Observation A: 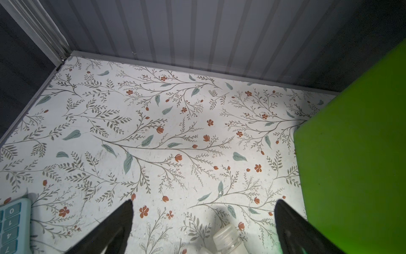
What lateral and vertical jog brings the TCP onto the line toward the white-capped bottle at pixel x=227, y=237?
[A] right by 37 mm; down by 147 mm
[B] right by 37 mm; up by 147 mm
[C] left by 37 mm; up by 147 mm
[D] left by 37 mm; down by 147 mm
A
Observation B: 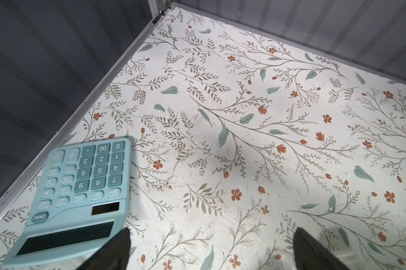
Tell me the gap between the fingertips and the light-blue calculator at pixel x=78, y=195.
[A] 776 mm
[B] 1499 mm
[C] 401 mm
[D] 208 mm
D
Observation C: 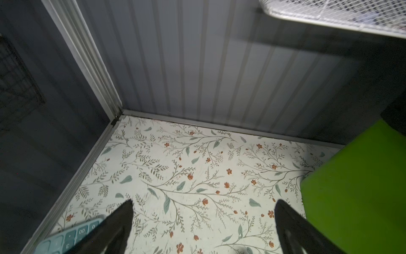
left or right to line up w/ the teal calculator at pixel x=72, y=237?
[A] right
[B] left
B
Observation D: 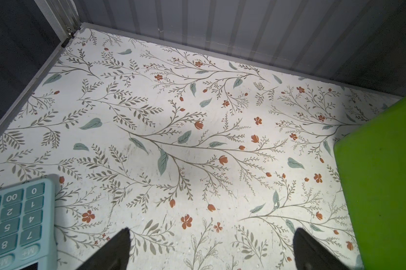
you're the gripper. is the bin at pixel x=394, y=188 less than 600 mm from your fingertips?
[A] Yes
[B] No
A
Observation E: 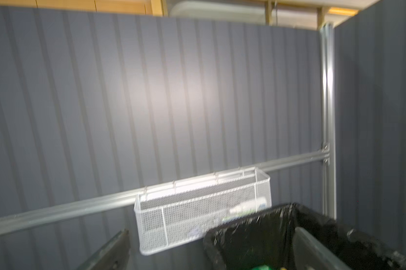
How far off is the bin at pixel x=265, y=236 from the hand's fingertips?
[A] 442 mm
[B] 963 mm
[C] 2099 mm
A
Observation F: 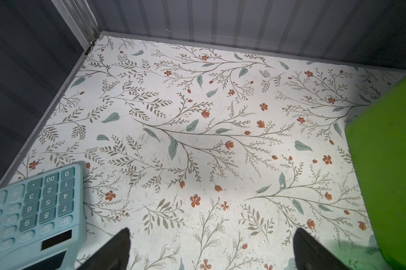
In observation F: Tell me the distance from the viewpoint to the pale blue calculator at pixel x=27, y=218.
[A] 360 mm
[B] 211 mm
B
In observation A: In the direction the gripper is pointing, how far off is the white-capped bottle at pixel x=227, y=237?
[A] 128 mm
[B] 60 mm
B
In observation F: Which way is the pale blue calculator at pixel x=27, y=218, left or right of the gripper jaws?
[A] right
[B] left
B
